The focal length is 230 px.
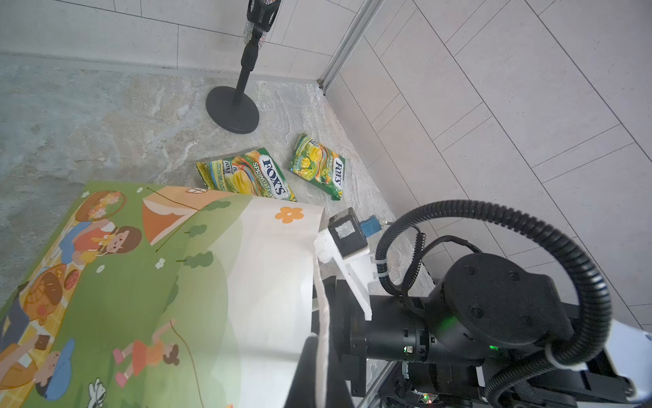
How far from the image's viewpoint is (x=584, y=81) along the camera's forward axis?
422 mm

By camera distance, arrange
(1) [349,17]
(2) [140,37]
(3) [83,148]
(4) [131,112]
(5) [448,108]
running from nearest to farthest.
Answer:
(3) [83,148] → (4) [131,112] → (2) [140,37] → (5) [448,108] → (1) [349,17]

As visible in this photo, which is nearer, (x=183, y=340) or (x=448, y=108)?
(x=183, y=340)

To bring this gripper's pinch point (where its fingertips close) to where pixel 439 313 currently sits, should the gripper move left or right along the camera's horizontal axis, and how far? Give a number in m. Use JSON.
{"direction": "right", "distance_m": 0.099}

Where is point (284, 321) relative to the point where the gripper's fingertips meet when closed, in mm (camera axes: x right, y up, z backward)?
(-21, -14, -51)

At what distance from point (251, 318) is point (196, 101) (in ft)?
1.53

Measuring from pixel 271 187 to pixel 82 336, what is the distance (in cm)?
34.7

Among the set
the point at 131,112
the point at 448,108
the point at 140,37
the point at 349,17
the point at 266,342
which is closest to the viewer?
the point at 266,342

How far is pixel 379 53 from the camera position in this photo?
0.64 m

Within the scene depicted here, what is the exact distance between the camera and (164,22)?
419mm

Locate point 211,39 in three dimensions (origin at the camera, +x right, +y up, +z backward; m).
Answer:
(-0.228, 0.349, -0.487)

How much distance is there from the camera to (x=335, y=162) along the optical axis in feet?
2.01

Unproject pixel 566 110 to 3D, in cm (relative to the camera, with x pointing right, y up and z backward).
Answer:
(48.8, 18.8, -44.6)

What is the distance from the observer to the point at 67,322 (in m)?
0.17

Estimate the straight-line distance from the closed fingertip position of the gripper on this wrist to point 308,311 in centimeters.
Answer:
5.0

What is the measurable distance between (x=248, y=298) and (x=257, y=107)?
0.50 m

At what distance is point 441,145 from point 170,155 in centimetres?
62.8

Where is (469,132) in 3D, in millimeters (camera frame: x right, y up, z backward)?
(373, 184, -557)

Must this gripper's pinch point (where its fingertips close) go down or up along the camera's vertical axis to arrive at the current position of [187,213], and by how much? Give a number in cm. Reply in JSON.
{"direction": "up", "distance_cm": 5.0}

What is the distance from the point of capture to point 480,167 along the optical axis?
0.56 metres

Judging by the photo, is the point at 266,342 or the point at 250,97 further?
the point at 250,97

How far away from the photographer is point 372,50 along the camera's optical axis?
655 millimetres

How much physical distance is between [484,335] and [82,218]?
34.9 centimetres

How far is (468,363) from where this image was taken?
0.20 meters

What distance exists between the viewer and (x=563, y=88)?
1.444 ft

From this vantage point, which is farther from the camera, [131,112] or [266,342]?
[131,112]

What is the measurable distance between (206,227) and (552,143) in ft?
2.17
